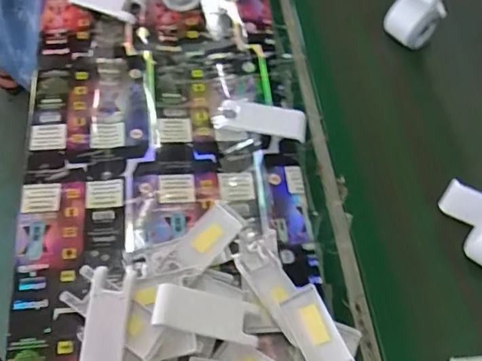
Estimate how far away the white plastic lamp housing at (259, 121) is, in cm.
61.4
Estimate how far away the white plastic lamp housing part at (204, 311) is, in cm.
47.3
